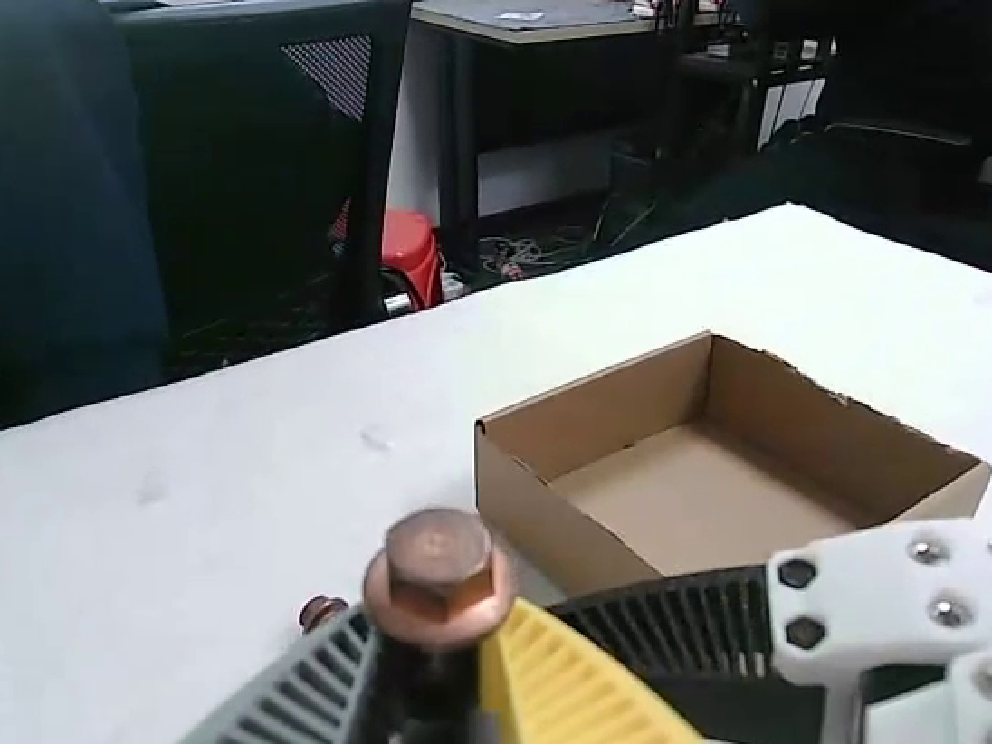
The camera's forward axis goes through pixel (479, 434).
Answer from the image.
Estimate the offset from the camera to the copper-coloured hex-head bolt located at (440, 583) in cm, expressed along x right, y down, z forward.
-0.5, 2.0, 11.1
